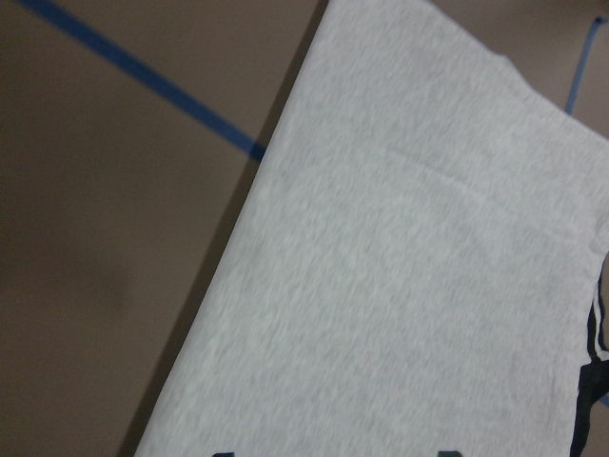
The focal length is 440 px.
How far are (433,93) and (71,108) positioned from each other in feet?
0.775

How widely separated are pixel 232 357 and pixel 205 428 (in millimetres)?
37

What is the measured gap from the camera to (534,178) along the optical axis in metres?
0.374

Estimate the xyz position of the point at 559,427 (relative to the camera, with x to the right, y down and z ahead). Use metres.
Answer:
(0.211, 0.163, 0.365)

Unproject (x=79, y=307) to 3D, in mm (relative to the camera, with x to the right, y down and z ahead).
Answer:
(-104, 35, 203)

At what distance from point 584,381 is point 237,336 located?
0.327 metres

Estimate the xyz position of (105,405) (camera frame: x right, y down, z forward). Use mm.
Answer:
(-93, 81, 205)

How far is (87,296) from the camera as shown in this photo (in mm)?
205

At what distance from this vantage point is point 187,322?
22.6 centimetres

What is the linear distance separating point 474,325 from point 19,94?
0.311 metres

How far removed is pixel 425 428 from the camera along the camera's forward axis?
29.5cm

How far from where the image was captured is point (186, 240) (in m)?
0.229

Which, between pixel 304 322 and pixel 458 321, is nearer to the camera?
pixel 304 322

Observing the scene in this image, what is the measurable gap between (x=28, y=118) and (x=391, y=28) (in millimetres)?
232

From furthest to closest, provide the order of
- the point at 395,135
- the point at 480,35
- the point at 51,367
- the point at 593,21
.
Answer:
1. the point at 593,21
2. the point at 480,35
3. the point at 395,135
4. the point at 51,367

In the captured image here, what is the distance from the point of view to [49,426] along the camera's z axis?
0.638ft

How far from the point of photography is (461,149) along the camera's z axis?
33.3 centimetres

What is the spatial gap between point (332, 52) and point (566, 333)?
307 mm

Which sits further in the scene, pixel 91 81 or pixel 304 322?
pixel 304 322

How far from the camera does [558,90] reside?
0.404 m

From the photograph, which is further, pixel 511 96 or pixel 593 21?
pixel 593 21

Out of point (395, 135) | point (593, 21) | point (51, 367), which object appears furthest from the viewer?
point (593, 21)

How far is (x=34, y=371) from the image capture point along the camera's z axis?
0.193 metres
